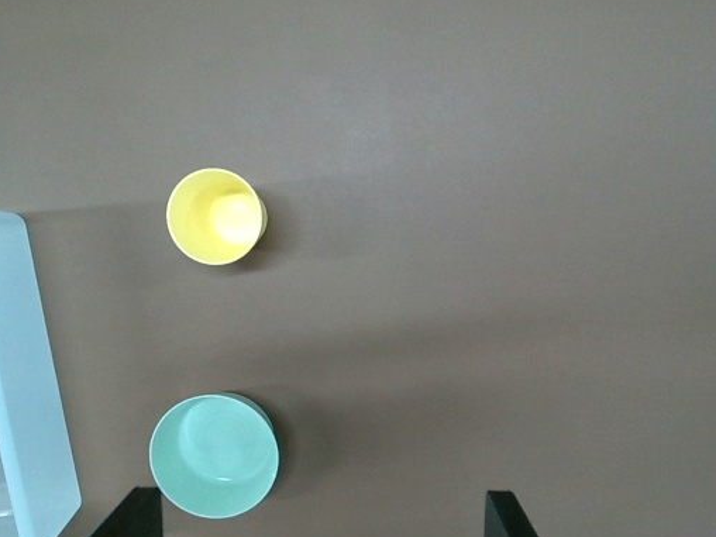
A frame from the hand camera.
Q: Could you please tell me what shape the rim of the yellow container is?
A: The rim of the yellow container is round.
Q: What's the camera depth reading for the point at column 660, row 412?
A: about 52.9 cm
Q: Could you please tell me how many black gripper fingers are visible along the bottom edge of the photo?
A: Two gripper fingers
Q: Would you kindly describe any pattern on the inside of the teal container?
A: Plain, with no pattern
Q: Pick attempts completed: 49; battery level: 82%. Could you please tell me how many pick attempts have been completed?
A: 49 pick attempts have been completed.
